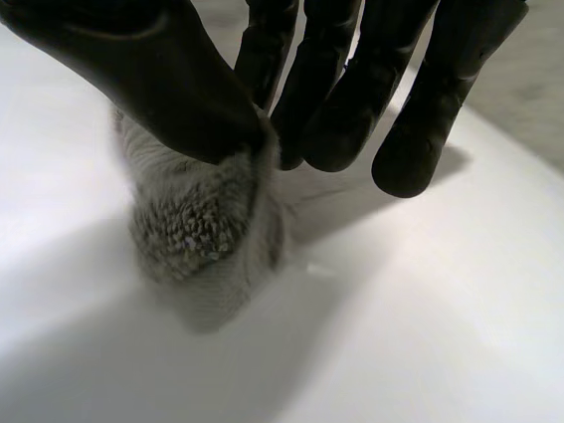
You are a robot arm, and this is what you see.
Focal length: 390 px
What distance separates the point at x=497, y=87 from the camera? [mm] 628
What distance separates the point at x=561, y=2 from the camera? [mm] 554
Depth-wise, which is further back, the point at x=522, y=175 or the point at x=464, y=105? point at x=464, y=105
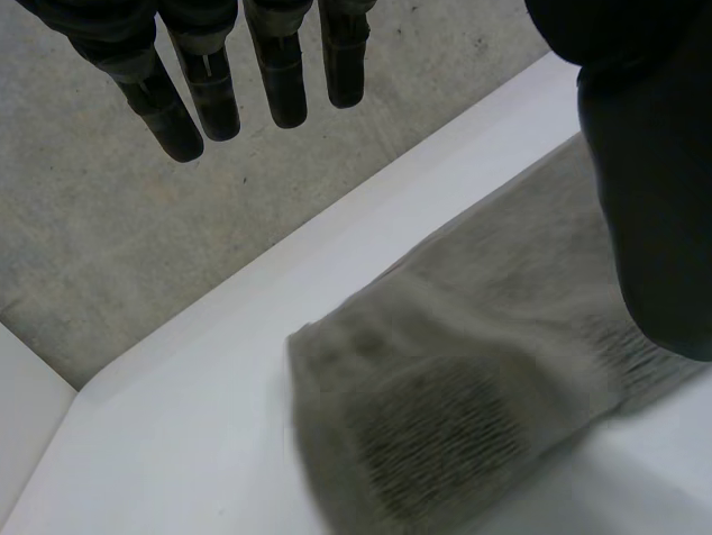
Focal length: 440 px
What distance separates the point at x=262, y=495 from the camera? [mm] 225
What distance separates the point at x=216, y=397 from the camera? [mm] 351
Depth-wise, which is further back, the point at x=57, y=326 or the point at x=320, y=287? point at x=57, y=326
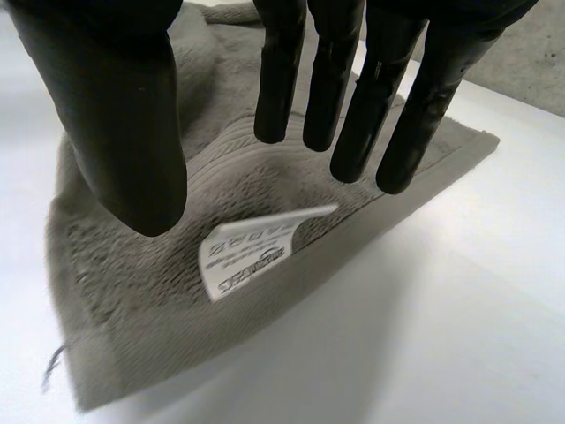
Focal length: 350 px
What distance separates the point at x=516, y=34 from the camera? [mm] 568
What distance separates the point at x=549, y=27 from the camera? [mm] 541
